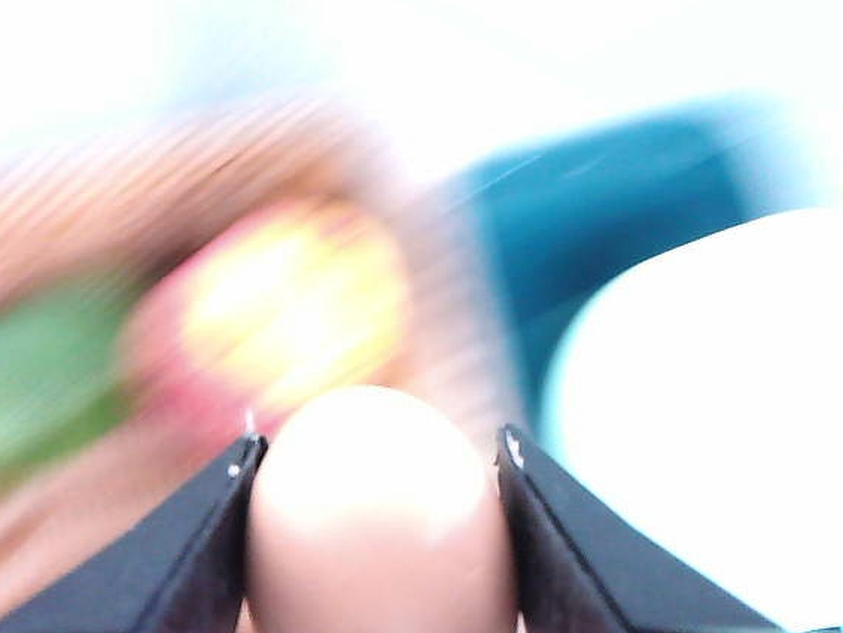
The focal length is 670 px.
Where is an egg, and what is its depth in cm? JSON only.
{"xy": [379, 527], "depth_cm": 9.2}
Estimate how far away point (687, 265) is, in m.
0.250
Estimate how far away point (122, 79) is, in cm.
29.8
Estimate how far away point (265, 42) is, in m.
0.312
